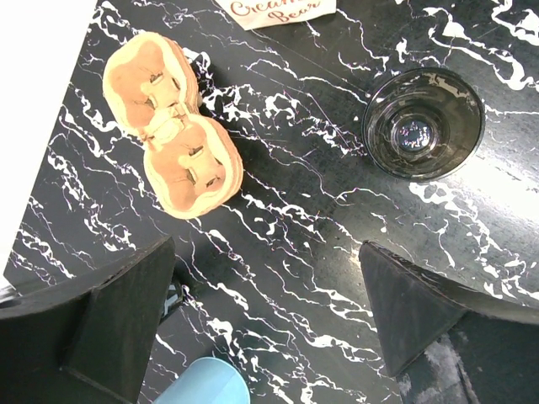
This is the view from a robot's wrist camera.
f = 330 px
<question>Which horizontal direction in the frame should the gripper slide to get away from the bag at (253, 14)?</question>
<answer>right</answer>
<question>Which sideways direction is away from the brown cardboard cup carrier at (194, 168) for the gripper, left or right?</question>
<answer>right</answer>
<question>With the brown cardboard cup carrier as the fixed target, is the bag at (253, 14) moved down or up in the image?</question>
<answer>down</answer>
